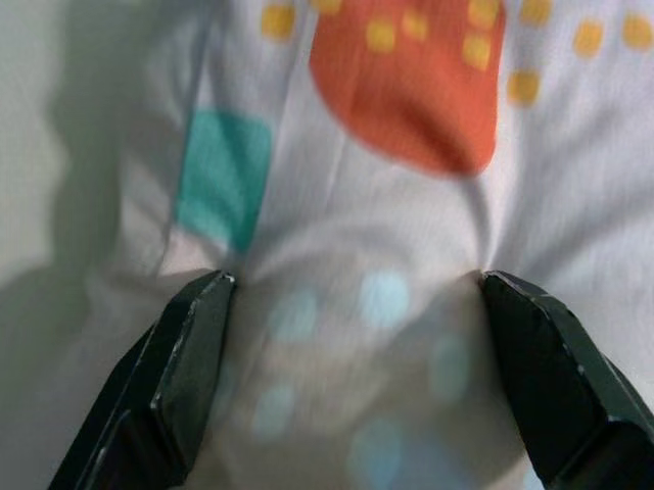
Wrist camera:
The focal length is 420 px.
measured depth of point (x=337, y=20) - 9.8 cm
farther of point (x=281, y=468) and point (x=106, y=450) - point (x=281, y=468)
point (x=118, y=287) camera depth - 10.7 cm
depth of point (x=122, y=213) - 10.6 cm
estimated depth of point (x=586, y=258) - 10.5 cm
